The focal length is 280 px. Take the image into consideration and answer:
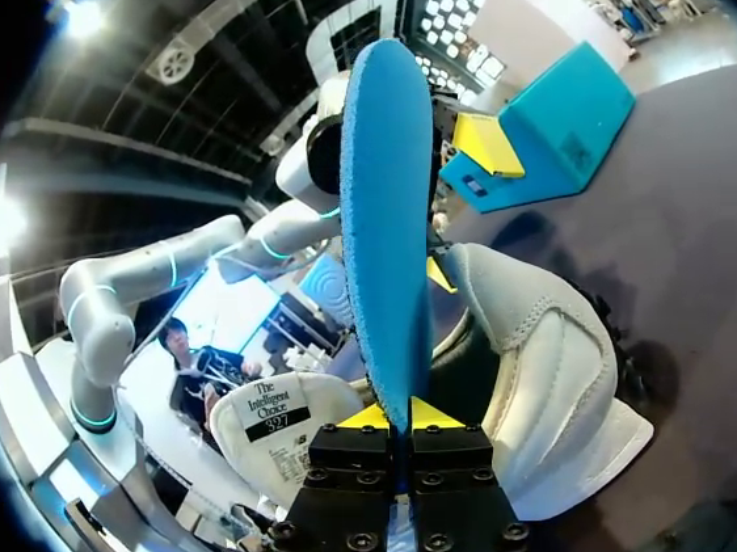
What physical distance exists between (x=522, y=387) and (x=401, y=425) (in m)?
0.044

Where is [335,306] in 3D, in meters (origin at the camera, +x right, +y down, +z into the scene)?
(-0.415, 0.367, 3.378)

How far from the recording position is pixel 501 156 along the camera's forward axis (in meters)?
0.112

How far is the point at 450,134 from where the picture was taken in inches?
5.25

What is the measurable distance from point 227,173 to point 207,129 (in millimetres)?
1599

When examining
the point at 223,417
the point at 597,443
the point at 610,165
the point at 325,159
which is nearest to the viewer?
the point at 597,443

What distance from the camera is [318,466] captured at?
7.0 cm

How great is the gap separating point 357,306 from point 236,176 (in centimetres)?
710.3

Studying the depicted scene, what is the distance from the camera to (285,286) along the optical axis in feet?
14.373

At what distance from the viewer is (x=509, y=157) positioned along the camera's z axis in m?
0.113

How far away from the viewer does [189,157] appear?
164.40 inches

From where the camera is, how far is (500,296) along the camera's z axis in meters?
0.089

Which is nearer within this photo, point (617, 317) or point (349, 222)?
point (349, 222)

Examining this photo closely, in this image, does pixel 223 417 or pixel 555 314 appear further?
pixel 223 417

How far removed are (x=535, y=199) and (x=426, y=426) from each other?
41.1 cm

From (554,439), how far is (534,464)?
0.013 metres

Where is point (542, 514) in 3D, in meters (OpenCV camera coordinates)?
(0.078, 0.112, 0.073)

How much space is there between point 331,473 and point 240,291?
2.220 metres

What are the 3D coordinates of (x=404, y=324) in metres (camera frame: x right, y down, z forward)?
(0.012, 0.016, 0.090)

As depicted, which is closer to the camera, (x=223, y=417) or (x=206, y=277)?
(x=223, y=417)

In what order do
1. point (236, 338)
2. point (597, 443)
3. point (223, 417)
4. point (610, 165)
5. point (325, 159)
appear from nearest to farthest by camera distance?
point (597, 443) → point (223, 417) → point (325, 159) → point (610, 165) → point (236, 338)

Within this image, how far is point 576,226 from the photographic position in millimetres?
234

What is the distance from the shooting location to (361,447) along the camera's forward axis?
0.071 m
